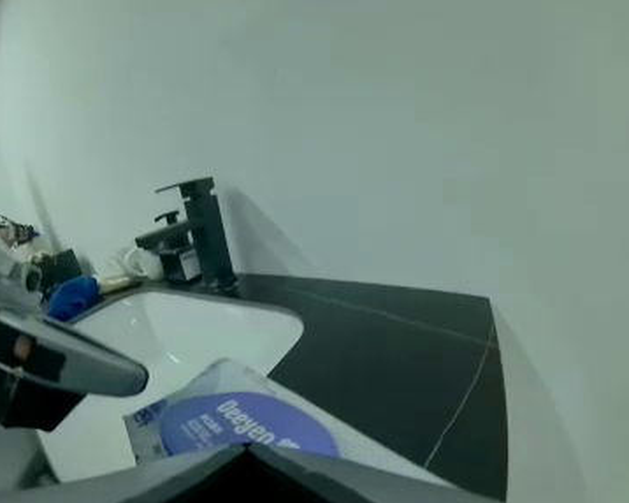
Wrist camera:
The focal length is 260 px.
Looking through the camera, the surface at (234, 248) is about 46.5 centimeters away.
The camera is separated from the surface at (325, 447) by 10.4 centimeters.
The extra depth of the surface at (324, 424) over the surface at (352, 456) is 2.1 centimeters.
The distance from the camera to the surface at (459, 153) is 29.4 centimeters.
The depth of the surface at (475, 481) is 10.7 centimeters.
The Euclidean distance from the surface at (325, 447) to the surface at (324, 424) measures 1.7 centimeters.
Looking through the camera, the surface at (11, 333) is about 7.5 centimeters away.
